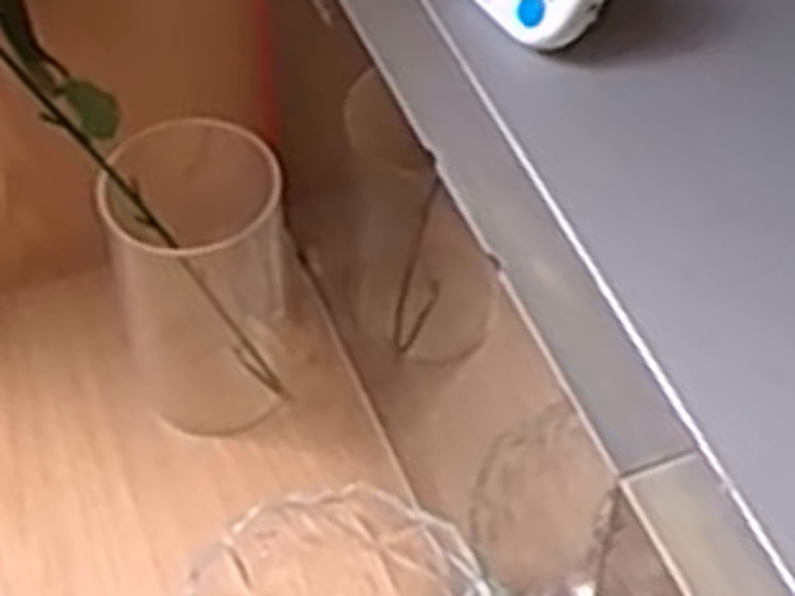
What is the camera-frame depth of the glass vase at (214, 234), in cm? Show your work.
Opposite edges: (183, 117), (204, 435)
True span across the view ≈ 16.0 cm
Span in the image = sqrt((204 - 183)^2 + (435 - 117)^2) = 319 px
Focal length ≈ 1610 px
Distance = focal length * true span / span in the image = 1610 * 16.0 / 319 = 80.8 cm
